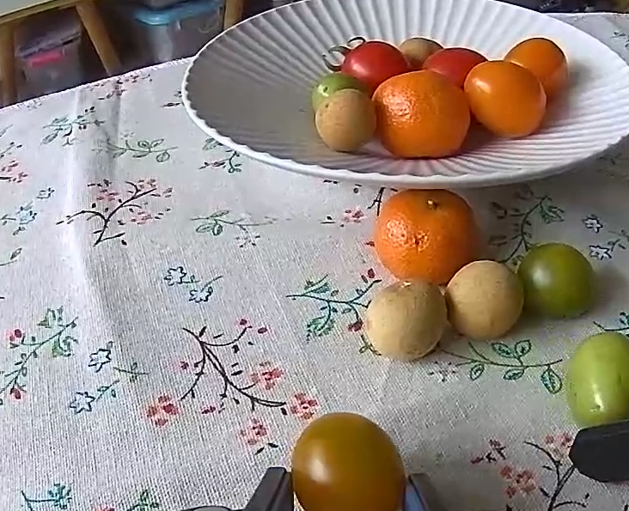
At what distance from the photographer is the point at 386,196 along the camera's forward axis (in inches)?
10.88

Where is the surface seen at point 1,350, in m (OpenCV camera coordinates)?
(-0.118, 0.033, 0.219)

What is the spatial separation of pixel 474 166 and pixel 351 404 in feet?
0.357

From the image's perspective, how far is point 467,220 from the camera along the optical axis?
8.73 inches

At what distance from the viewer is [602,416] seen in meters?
0.165

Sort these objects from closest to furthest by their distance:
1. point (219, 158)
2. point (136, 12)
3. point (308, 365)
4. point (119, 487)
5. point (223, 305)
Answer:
point (119, 487) < point (308, 365) < point (223, 305) < point (219, 158) < point (136, 12)

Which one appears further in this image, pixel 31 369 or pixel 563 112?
pixel 563 112

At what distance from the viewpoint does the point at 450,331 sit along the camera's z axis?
215mm

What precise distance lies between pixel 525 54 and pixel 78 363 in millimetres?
234

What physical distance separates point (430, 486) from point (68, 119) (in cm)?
30.5

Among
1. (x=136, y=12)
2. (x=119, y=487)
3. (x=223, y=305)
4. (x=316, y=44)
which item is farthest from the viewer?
(x=136, y=12)

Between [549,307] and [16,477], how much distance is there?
183mm

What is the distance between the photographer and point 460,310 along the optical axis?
0.201m

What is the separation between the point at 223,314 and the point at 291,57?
0.541ft

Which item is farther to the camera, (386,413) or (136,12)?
(136,12)

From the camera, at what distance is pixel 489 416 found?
0.185 m

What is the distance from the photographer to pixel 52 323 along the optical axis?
22.8cm

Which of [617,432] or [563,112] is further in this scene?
[563,112]

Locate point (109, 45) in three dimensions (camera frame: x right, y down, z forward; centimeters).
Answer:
(-39.4, -41.1, 115.0)

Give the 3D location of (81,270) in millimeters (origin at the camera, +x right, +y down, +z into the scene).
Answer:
(-94, 4, 247)

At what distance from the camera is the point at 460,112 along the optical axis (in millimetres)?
261

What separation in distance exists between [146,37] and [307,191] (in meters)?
1.063

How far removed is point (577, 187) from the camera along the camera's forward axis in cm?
26.9
